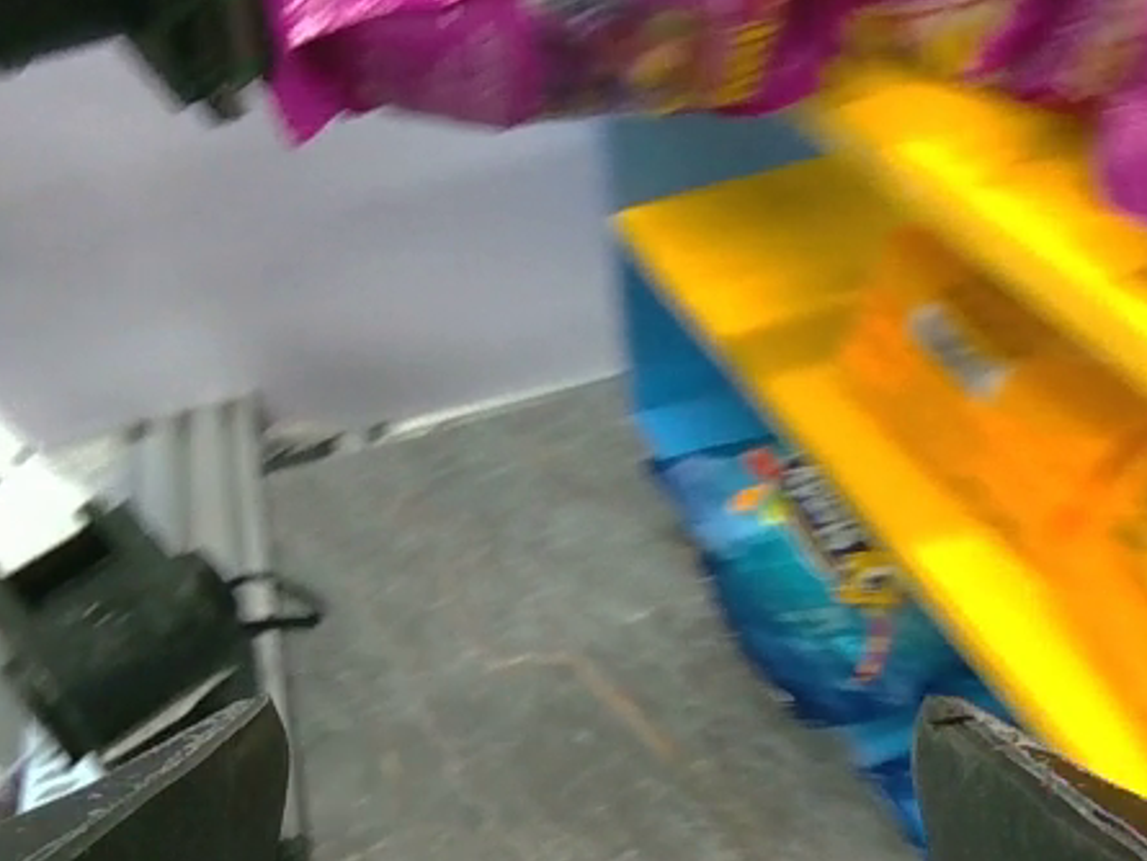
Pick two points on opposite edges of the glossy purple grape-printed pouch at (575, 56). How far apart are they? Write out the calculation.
Actual size ≈ 15.5 cm
Opposite edges: (277, 56), (828, 56)
Apparent size = 828 - 277 = 551 px
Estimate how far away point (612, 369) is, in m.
0.81
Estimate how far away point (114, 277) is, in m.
0.67
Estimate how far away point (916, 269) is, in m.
0.39
